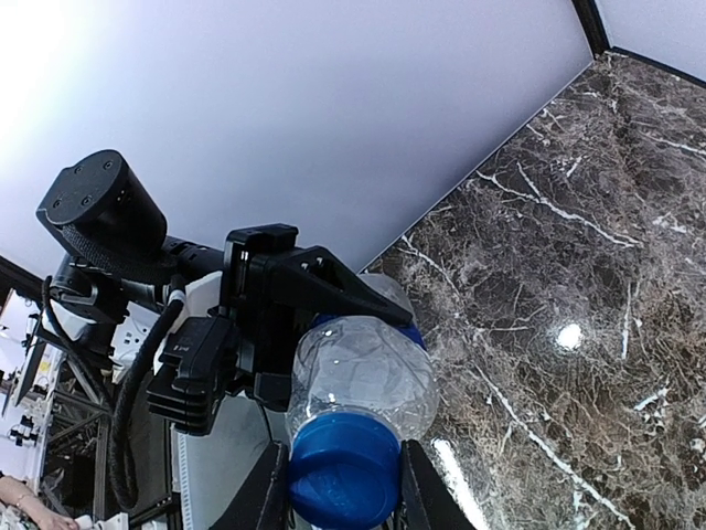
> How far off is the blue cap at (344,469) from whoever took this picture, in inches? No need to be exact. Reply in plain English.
About 3 in from the camera.
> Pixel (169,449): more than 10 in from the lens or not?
Yep.
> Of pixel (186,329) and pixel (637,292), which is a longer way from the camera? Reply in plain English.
pixel (637,292)
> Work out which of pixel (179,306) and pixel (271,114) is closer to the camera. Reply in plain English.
The nearer one is pixel (179,306).
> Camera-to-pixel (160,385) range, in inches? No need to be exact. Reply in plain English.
Pixel (160,385) sits about 5 in away.
